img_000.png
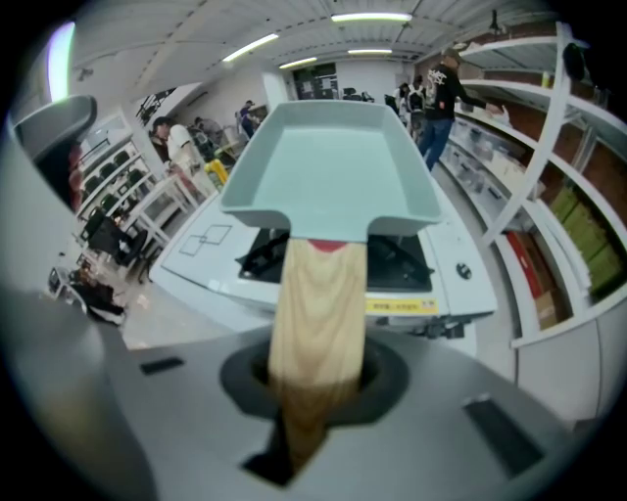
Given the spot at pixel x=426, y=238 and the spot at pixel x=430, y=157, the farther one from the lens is the spot at pixel x=430, y=157.
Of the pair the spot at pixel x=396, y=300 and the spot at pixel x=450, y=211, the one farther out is the spot at pixel x=450, y=211.
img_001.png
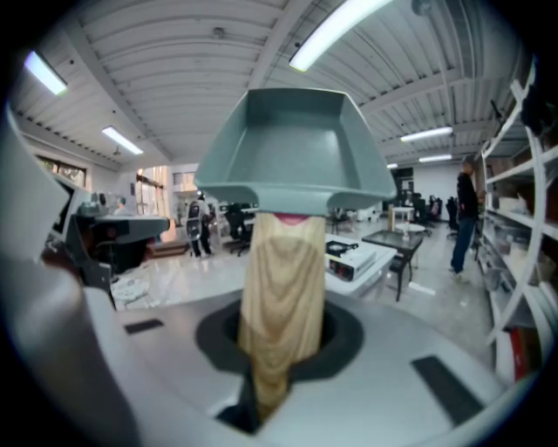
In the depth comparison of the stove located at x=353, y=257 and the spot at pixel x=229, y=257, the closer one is the stove located at x=353, y=257.
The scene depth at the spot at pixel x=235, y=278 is 2076 millimetres.
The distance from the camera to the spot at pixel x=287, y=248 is 62 millimetres.
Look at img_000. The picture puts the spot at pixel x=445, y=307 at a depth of 108 millimetres.
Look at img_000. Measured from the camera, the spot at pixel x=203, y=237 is 367 millimetres away.
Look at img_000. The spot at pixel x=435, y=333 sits 111 millimetres from the camera.
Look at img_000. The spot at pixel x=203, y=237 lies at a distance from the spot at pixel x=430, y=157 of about 2408 millimetres.
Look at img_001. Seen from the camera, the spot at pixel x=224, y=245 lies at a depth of 3731 millimetres.
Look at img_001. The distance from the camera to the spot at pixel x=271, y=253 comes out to 61 millimetres.
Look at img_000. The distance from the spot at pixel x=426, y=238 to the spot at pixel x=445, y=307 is 85 millimetres.
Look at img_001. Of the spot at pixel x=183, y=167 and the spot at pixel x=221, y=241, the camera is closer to the spot at pixel x=221, y=241.
